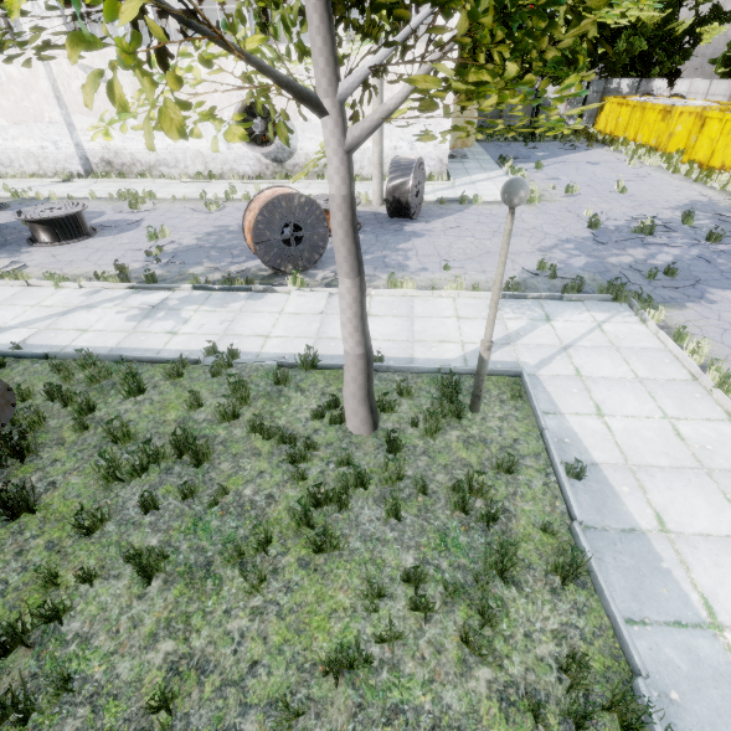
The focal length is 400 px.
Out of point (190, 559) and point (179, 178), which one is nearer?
point (190, 559)

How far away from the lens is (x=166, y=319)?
9014 millimetres

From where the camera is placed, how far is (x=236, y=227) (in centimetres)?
1426

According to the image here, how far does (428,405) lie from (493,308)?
2018 millimetres

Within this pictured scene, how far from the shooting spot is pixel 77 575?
4.27 metres

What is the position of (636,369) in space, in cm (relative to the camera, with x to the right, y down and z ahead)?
(496, 6, 715)

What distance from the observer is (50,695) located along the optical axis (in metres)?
3.49

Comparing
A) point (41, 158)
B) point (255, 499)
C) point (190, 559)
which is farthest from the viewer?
point (41, 158)

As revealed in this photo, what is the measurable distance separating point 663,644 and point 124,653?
16.8ft

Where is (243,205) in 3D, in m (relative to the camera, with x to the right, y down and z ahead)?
(-5.05, -6.69, 16.66)

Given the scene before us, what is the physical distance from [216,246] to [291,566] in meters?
11.0

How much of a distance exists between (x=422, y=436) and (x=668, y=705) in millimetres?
3646

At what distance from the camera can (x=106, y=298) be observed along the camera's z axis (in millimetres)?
9926

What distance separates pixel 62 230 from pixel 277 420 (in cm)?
1200

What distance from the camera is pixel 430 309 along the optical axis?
29.9 ft

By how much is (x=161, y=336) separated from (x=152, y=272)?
9.44ft

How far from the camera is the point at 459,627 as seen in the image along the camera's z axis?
3.92 metres

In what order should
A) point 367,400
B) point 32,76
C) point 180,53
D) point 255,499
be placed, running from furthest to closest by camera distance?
point 32,76, point 367,400, point 255,499, point 180,53

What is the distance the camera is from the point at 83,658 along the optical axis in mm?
3827

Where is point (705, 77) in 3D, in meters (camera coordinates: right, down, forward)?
(67.19, -56.86, 76.44)

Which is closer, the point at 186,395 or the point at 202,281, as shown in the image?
the point at 186,395

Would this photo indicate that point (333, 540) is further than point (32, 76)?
No

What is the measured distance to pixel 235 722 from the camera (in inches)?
134
